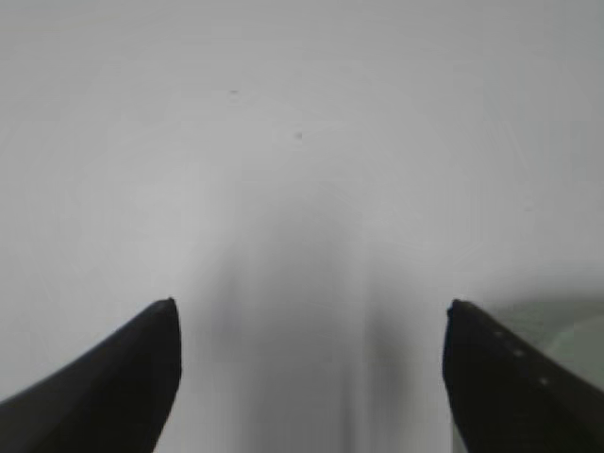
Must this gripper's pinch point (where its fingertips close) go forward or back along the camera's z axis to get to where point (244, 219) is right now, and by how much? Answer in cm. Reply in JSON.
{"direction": "forward", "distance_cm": 14.3}

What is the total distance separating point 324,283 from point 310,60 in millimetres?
133

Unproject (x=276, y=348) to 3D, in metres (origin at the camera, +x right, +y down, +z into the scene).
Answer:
(-0.016, 0.076, 0.259)

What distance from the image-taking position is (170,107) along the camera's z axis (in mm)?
262

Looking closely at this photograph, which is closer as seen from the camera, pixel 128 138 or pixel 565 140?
pixel 128 138

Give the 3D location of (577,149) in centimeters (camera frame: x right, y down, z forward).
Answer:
(17.5, -4.1, 30.0)

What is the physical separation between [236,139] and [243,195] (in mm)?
33

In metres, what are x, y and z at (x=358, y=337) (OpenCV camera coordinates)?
(0.031, 0.071, 0.267)

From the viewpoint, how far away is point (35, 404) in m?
0.07

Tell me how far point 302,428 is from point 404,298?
9.3 cm

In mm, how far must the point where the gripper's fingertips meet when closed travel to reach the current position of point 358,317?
153

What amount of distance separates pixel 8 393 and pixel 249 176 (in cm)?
16.6

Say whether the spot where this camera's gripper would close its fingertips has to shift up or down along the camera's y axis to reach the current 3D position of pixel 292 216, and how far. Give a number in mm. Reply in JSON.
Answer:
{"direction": "up", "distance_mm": 31}

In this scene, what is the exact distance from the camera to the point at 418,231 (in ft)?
0.91

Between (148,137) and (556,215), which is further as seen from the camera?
(556,215)

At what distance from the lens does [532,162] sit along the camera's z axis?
11.60 inches

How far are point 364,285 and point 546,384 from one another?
0.19 metres

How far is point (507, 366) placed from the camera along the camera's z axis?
0.286 ft

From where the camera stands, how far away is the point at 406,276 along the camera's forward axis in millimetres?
275

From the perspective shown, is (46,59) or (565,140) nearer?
(46,59)

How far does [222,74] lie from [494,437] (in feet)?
0.76

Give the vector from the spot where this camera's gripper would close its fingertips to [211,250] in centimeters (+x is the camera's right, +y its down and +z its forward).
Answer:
(-5.4, -1.2, 13.9)

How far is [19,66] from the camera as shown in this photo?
252 mm

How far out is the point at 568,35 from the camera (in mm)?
307

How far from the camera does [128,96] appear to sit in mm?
259
